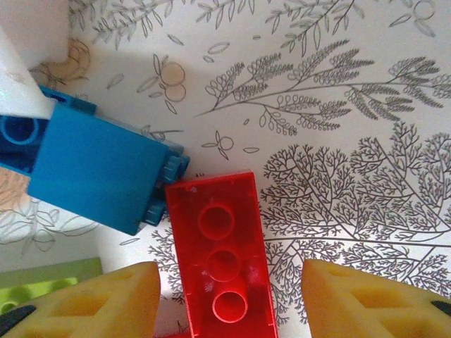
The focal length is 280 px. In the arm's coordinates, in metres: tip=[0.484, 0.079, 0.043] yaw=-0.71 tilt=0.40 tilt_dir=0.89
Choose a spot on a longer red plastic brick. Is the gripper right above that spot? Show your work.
Longer red plastic brick: at (213, 211)
Spot straight below the gripper: (231, 268)
Offset right in the picture: about -0.006 m
Offset up in the picture: about 0.020 m
Picture right, in the arm's axes = (cos(yaw), sin(yaw)) = (cos(-0.71), sin(-0.71)) = (0.758, -0.652)
Picture up, in the arm's axes = (-sin(yaw), cos(yaw)) = (0.652, 0.758)
Move = offset right * picture right + offset up * picture up = -0.006 * (0.758, -0.652) + 0.020 * (0.652, 0.758) = (0.008, 0.019) m
New position = tip + move = (0.484, 0.079) + (0.008, 0.019) = (0.492, 0.098) m
Distance to move = sqrt(0.008^2 + 0.019^2) = 0.021 m
Lined up (within 0.02 m)? 0.021 >= 0.02, so no
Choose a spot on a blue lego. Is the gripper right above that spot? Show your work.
Blue lego: at (106, 172)
Spot straight below the gripper: (231, 268)
Offset right in the picture: about -0.038 m
Offset up in the picture: about 0.036 m
Picture right, in the arm's axes = (cos(yaw), sin(yaw)) = (cos(-0.71), sin(-0.71)) = (0.758, -0.652)
Picture up, in the arm's axes = (-sin(yaw), cos(yaw)) = (0.652, 0.758)
Move = offset right * picture right + offset up * picture up = -0.038 * (0.758, -0.652) + 0.036 * (0.652, 0.758) = (-0.005, 0.052) m
New position = tip + move = (0.484, 0.079) + (-0.005, 0.052) = (0.479, 0.131) m
Distance to move = sqrt((-0.005)^2 + 0.052^2) = 0.052 m
Lined up (within 0.02 m)? 0.052 >= 0.02, so no
